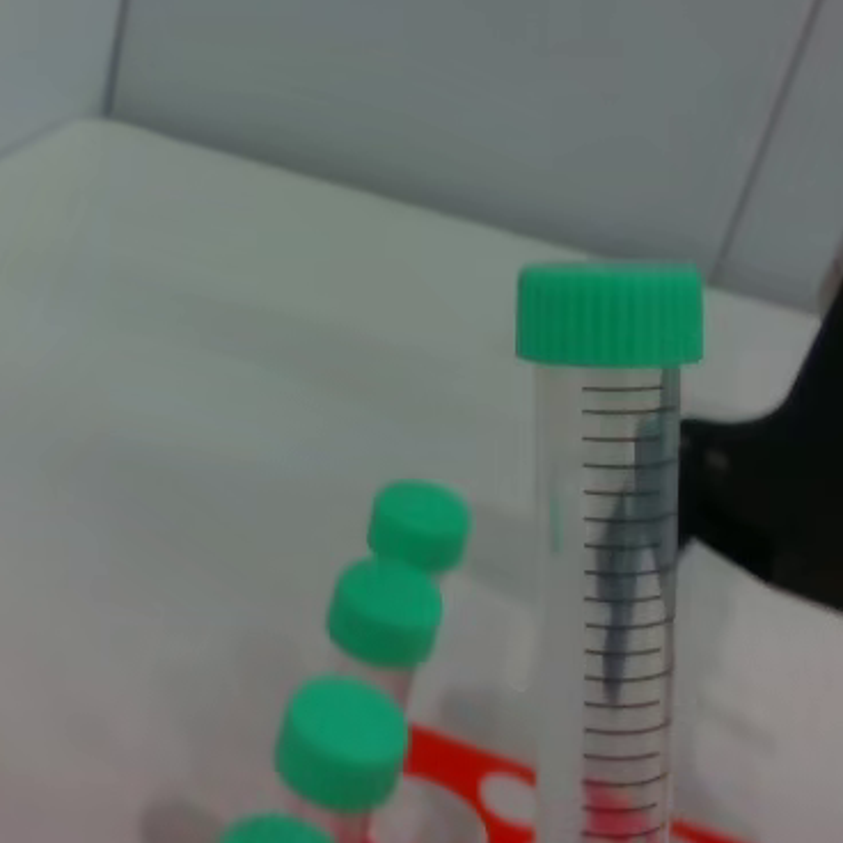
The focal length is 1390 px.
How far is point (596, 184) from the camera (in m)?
0.81
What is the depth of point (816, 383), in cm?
37.4
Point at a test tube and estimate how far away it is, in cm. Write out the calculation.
Pixel: (344, 736)
Endpoints: (281, 728), (396, 786)
Size in pixels = √((396 − 281)² + (786 − 728)²) = 129 px
Physical size ≈ 2.0 cm
Distance = focal length × physical size ÷ size in pixels = 1390 × 2.0 ÷ 129 = 21.6 cm
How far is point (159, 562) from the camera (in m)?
0.46
